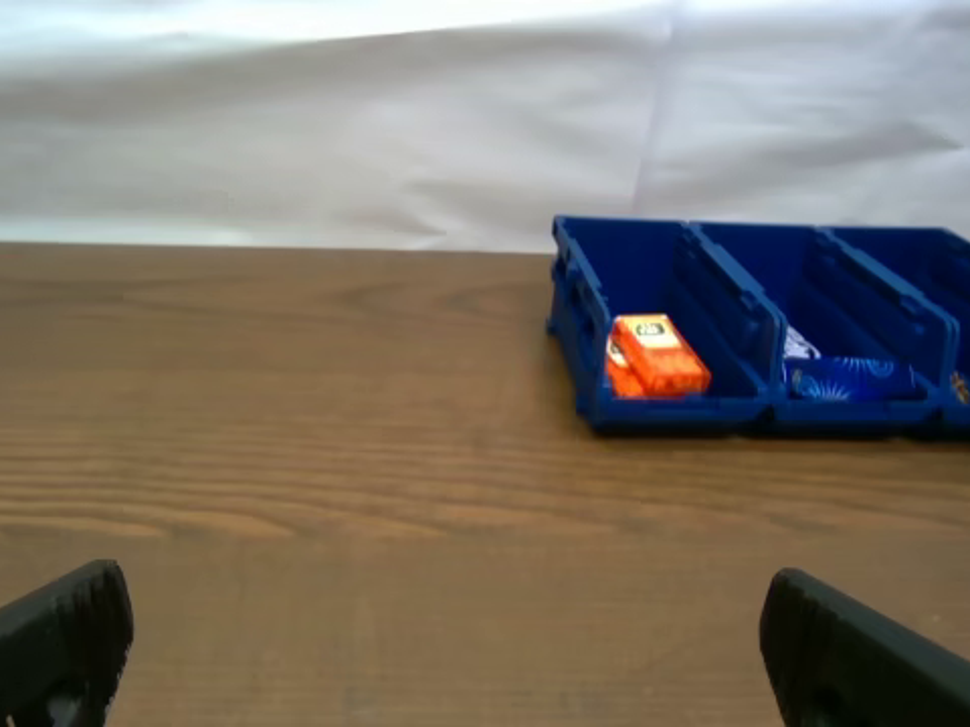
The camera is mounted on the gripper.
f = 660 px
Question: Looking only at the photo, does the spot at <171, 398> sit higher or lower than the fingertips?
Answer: higher

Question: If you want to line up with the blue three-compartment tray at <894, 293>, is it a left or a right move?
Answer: right

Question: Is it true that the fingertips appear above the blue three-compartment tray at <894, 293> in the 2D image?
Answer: no

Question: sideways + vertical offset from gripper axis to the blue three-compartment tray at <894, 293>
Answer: right 25.9 cm; down 6.3 cm

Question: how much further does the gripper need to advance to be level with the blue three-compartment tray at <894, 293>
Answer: 31.8 cm

